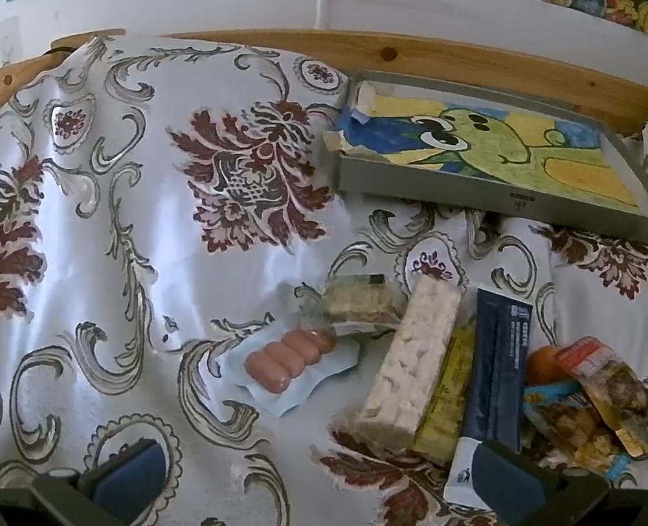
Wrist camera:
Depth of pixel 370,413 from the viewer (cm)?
approx. 27.2 cm
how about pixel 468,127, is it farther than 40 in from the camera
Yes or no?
no
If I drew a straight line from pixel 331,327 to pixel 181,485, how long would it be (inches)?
approx. 5.7 in
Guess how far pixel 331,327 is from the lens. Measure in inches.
approx. 12.7 in
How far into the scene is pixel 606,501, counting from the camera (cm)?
approx. 7.5 cm
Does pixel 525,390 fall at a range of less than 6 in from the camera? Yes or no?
no
